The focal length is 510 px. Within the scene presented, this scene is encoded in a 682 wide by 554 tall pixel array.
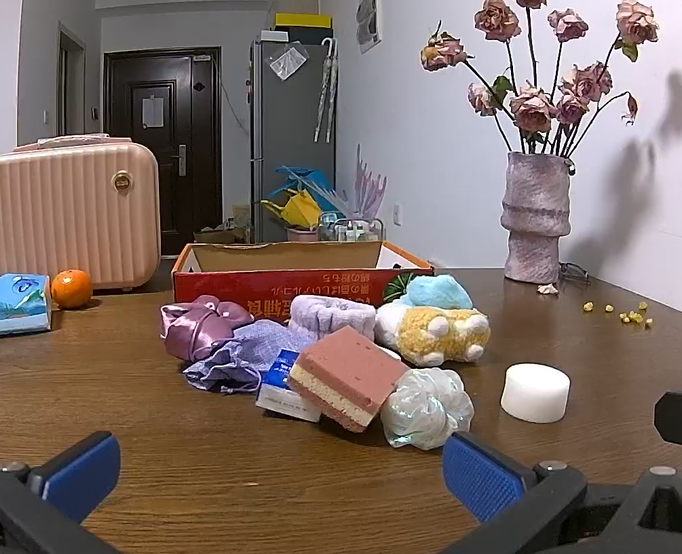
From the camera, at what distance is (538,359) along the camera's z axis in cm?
54.6

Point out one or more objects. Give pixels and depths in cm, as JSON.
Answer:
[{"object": "red box", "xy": [286, 282], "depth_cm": 61.8}]

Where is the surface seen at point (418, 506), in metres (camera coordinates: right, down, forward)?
(0.052, 0.143, 0.294)

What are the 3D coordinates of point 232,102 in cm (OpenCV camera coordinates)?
(-105.8, -178.3, 484.3)

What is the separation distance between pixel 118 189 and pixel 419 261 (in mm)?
466

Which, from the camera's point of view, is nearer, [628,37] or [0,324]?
[0,324]

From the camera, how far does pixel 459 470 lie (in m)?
0.13

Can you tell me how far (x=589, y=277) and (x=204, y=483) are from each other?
0.97m

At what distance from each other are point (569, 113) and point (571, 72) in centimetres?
7.2

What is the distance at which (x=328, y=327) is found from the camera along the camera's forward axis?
52.4 centimetres

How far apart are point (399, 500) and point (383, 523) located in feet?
0.09

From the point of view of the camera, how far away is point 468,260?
1660mm

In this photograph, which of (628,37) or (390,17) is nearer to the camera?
(628,37)

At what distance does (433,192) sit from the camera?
75.35 inches

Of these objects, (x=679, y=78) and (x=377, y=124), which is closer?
(x=679, y=78)

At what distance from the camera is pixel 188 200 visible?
4993 mm

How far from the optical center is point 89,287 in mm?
688

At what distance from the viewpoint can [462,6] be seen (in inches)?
60.34
